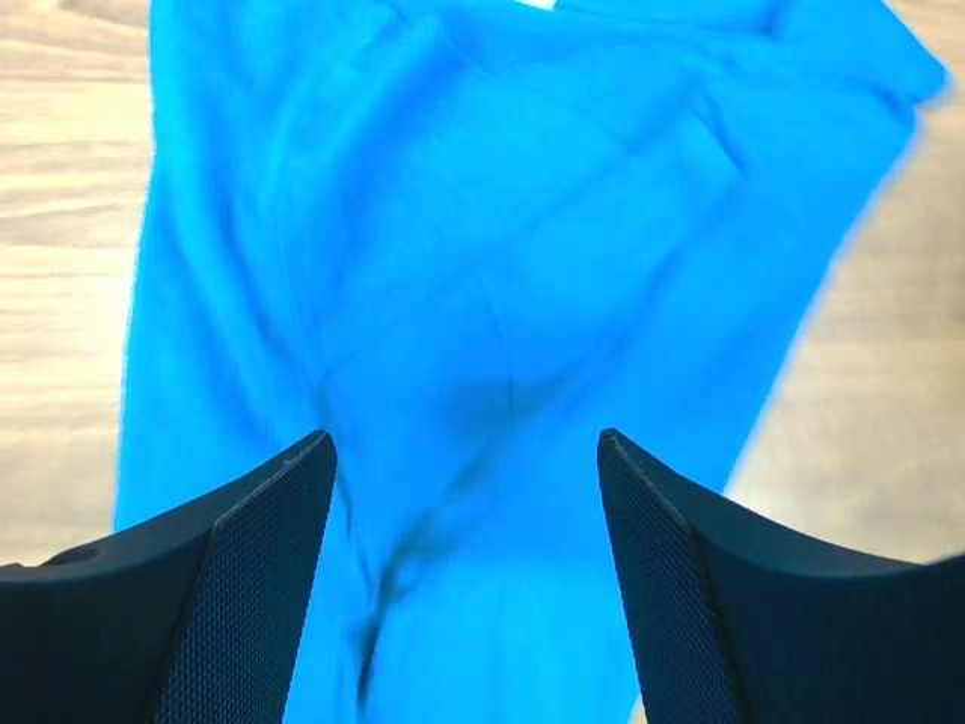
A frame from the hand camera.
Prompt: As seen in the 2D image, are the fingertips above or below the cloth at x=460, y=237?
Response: Below.

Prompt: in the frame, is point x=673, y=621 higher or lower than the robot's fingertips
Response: Lower.

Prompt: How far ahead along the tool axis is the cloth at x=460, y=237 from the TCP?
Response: Approximately 3.2 inches.

